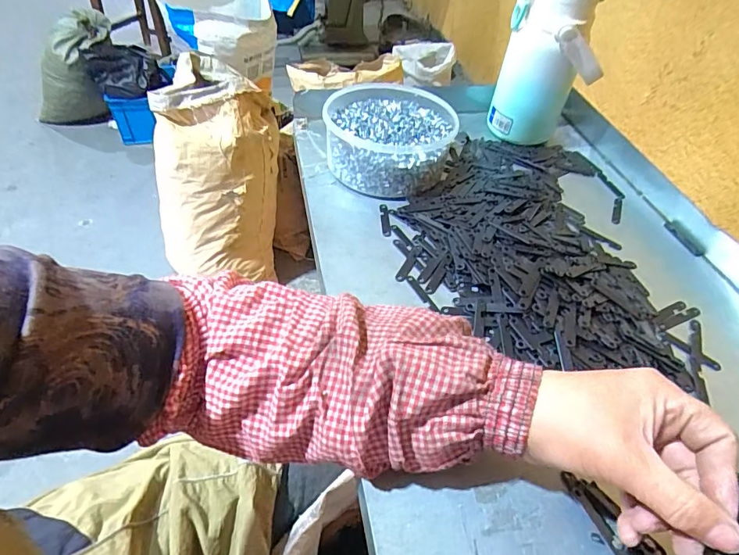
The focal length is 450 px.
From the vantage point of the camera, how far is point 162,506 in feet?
1.539

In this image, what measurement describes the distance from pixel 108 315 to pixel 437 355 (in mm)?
182

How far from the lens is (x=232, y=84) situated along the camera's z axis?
1.141 meters

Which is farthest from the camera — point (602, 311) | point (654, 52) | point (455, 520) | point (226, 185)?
point (654, 52)

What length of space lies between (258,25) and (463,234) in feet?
3.894

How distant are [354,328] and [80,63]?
2.068 meters

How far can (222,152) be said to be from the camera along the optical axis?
1.121 meters

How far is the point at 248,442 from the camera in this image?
0.296 m

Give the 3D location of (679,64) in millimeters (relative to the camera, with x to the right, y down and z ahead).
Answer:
(921, -633, 1345)

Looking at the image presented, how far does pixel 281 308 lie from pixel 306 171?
0.278m

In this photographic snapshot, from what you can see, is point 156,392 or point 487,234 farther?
point 487,234

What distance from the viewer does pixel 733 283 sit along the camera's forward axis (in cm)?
44.8

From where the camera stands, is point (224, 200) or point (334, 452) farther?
point (224, 200)

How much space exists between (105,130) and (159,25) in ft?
1.667

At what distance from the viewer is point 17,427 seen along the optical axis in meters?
0.213

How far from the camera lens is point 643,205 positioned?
53.4 centimetres

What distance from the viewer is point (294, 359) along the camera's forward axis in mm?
273

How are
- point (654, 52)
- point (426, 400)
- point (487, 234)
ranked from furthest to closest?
point (654, 52)
point (487, 234)
point (426, 400)

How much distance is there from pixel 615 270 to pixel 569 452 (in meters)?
0.264

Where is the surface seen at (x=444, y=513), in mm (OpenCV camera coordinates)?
(48, 150, 287)

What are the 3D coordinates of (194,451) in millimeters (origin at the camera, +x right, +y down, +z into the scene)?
(-209, 207, 539)

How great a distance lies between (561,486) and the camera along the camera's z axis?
1.001ft

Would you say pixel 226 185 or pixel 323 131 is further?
pixel 226 185
